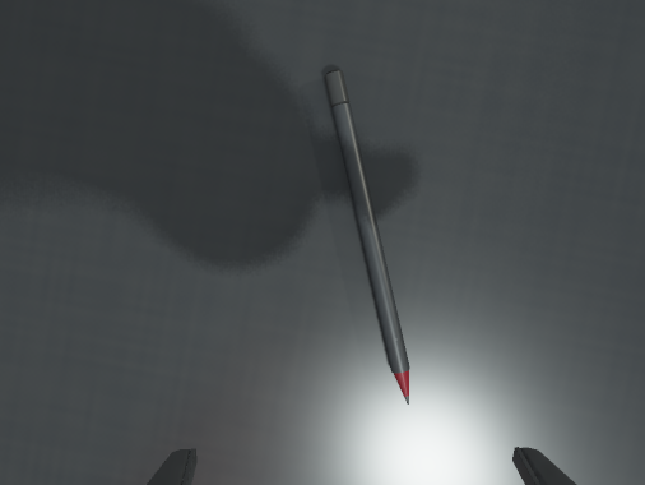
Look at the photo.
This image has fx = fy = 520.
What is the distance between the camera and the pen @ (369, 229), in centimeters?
22.4 centimeters.
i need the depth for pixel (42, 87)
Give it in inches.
9.1 inches.
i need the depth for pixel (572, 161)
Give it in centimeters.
23.2 centimeters.
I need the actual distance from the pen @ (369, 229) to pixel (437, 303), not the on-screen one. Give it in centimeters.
4.6 centimeters.
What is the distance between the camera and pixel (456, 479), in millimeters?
235 millimeters.
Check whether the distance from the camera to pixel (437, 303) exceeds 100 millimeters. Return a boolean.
True
